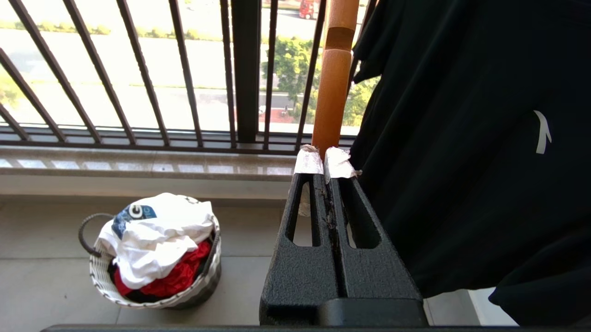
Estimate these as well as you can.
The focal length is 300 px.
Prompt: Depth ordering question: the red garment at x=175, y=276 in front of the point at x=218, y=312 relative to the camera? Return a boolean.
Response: true

